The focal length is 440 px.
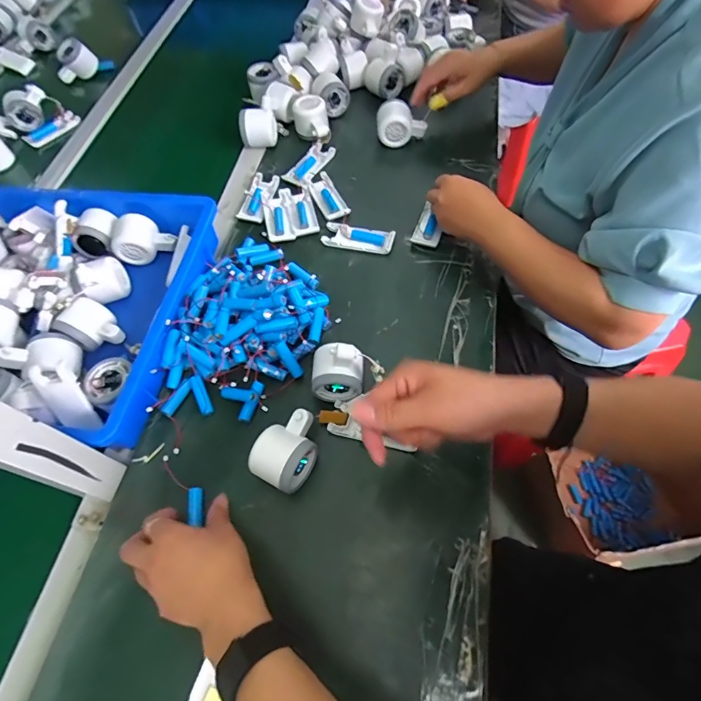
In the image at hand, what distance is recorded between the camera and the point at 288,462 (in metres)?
0.456

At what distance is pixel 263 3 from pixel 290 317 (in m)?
1.111

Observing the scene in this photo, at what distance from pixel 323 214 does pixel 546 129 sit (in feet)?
1.152

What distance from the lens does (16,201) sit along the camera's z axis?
27.57 inches

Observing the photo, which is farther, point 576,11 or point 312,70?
point 312,70

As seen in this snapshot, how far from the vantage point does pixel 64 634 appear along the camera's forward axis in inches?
16.64

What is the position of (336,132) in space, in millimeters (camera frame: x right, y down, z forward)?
(-26, -399, 806)

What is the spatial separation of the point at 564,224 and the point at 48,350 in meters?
0.675

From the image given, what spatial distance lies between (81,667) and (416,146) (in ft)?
2.804

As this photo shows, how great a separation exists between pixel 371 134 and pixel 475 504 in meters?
0.658

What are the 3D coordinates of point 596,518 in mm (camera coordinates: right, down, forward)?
(660, 451, 1147)

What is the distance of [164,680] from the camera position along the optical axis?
43.3 cm

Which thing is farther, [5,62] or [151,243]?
[5,62]

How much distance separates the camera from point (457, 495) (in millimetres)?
480

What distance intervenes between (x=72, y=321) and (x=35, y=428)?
23.6 cm

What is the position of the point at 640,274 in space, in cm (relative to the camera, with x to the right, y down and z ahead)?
(30.5, -8.0, 45.2)

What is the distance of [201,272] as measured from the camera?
60.6 centimetres

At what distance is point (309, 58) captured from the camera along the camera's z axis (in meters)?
0.862

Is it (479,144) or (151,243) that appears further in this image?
(479,144)

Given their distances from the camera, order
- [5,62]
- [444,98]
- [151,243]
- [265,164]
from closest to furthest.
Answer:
[151,243] < [444,98] < [265,164] < [5,62]

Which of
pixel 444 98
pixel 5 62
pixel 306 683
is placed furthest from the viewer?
pixel 5 62

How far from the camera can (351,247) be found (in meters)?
0.658

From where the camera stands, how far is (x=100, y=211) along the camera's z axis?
663mm
